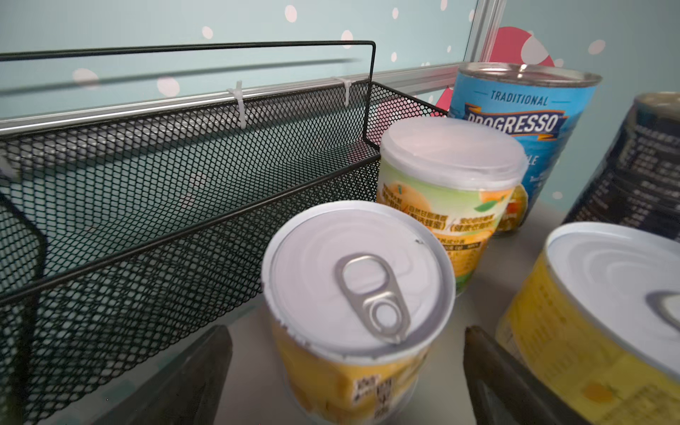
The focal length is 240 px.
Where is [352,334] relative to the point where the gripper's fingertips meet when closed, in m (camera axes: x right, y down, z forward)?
(0.003, -0.013, -0.020)

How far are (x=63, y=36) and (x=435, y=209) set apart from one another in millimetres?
299

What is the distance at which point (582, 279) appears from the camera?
3.53 inches

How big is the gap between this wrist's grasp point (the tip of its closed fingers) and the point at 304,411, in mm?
41

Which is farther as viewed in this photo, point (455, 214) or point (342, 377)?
point (455, 214)

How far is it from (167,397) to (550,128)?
217mm

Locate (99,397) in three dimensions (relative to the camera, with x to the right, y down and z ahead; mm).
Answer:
(-131, 96, 127)

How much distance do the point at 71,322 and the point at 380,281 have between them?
0.445 ft

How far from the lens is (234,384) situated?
0.11 m

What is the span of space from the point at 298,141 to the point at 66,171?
0.21 meters

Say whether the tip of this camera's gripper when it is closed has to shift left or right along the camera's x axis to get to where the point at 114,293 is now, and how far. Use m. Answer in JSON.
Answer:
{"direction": "left", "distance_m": 0.106}

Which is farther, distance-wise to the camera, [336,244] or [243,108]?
[243,108]

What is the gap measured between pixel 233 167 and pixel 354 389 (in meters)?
0.27

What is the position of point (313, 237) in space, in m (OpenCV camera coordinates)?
(-0.014, 0.014, 0.105)

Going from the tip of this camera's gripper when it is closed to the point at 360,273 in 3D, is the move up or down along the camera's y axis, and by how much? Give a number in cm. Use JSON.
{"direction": "up", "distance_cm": 2.6}

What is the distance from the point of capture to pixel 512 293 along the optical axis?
0.16 meters

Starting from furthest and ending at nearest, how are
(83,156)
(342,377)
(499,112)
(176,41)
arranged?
(176,41), (83,156), (499,112), (342,377)

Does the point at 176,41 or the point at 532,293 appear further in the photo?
the point at 176,41

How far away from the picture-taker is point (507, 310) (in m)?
0.13

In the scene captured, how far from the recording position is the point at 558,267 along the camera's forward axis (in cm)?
9.4

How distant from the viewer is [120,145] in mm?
204

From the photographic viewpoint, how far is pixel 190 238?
11.5 centimetres

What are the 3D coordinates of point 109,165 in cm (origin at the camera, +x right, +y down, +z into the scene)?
(-20.7, -3.2, 20.9)

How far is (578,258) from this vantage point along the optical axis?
9.8 cm

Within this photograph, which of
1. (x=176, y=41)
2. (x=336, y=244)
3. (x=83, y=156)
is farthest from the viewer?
(x=176, y=41)

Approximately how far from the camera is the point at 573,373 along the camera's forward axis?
3.38 inches

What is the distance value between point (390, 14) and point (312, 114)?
19.8 centimetres
